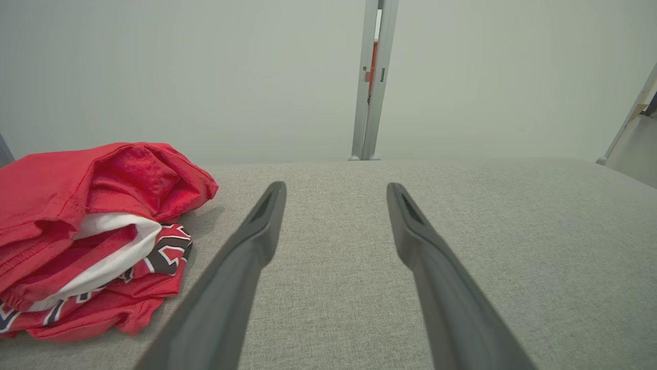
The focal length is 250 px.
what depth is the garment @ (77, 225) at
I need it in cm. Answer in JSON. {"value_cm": 15.4}
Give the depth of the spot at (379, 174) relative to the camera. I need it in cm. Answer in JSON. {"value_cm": 42.4}
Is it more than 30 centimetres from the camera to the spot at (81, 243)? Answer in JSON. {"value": false}
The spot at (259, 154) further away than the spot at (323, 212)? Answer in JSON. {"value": true}
